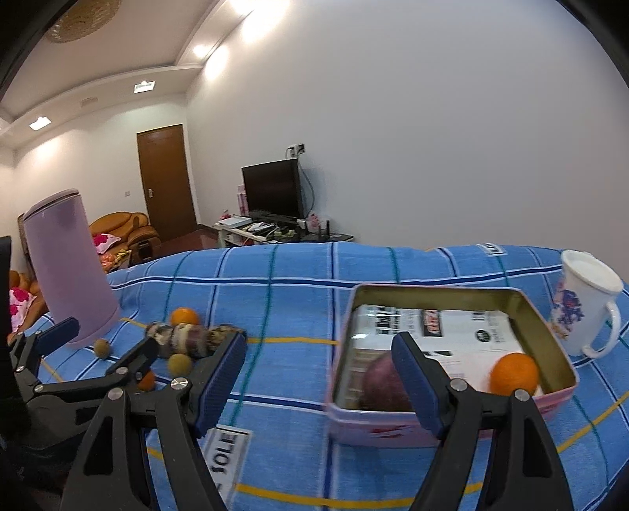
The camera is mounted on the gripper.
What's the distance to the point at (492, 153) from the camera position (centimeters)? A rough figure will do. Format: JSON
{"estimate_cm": 79}
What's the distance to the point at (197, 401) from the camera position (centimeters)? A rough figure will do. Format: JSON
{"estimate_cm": 6}
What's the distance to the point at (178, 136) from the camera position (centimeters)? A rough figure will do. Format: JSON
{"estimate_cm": 326}
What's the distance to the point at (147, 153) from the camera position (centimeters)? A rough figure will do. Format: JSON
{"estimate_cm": 299}
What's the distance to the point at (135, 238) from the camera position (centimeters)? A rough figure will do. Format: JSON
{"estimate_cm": 251}
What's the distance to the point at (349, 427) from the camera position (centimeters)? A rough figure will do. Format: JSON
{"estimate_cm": 13}
